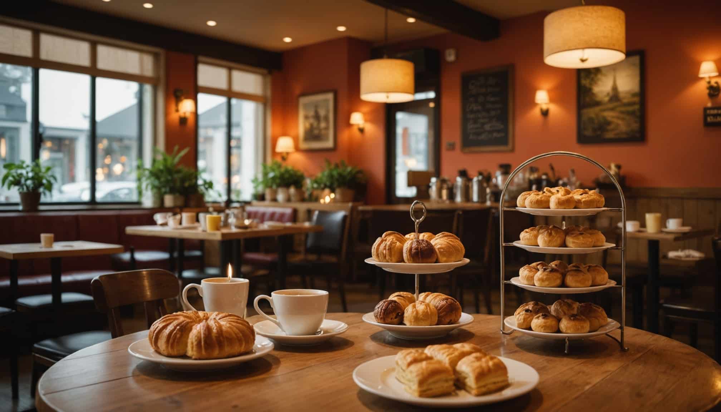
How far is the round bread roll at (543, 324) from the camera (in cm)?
121.9
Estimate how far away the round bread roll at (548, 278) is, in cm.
125.4
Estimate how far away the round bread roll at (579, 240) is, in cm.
127.9
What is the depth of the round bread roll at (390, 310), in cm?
127.0
